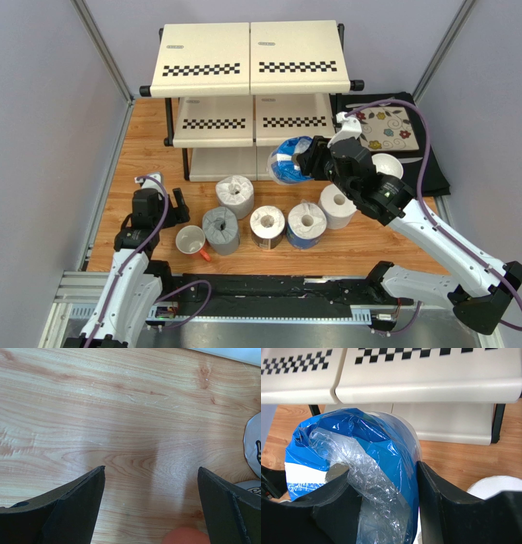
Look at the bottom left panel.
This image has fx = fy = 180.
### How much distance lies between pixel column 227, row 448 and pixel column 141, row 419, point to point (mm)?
114 mm

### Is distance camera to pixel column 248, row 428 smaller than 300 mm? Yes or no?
yes

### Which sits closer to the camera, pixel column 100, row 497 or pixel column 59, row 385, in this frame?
pixel column 100, row 497

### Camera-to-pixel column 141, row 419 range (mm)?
206 mm

